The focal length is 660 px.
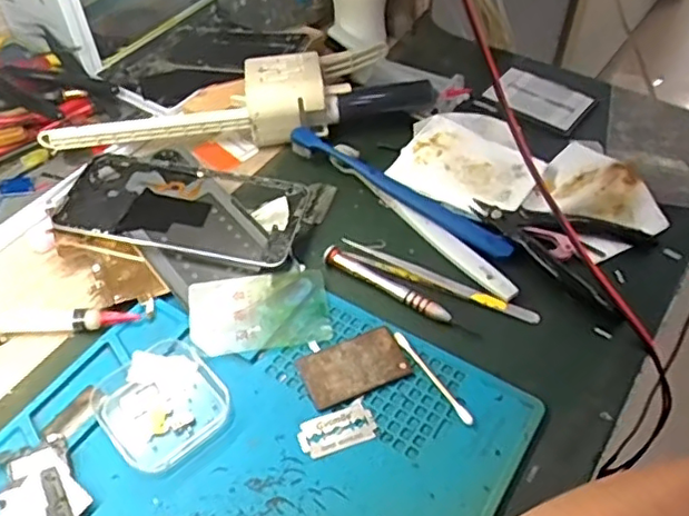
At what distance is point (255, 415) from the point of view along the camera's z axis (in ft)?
1.236

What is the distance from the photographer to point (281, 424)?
1.222 ft

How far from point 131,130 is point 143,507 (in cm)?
29.3

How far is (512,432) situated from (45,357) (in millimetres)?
282

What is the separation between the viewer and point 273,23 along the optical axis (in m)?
0.613

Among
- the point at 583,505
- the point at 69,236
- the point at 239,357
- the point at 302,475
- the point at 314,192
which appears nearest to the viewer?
the point at 583,505

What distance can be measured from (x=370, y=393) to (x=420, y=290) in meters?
0.079

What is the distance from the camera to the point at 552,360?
0.393 metres

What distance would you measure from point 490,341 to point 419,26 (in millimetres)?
376

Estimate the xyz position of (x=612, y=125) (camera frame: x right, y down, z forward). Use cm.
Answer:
(22.6, -11.2, 55.8)

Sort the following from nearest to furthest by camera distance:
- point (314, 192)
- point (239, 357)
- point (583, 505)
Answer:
point (583, 505)
point (239, 357)
point (314, 192)

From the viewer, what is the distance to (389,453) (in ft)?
1.184

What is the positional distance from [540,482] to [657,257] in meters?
0.185

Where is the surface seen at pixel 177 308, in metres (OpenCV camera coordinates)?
(-0.106, 0.032, 0.423)

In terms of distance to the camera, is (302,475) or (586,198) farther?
(586,198)

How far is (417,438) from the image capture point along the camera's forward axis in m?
0.365

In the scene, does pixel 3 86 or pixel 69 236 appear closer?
pixel 69 236

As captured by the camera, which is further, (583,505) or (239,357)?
(239,357)

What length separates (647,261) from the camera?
0.442m

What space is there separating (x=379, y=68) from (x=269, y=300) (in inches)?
10.56

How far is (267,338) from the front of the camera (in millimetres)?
407

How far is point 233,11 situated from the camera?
61.6 cm

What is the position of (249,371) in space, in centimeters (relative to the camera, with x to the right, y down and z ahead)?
(-5.6, 6.8, 39.5)
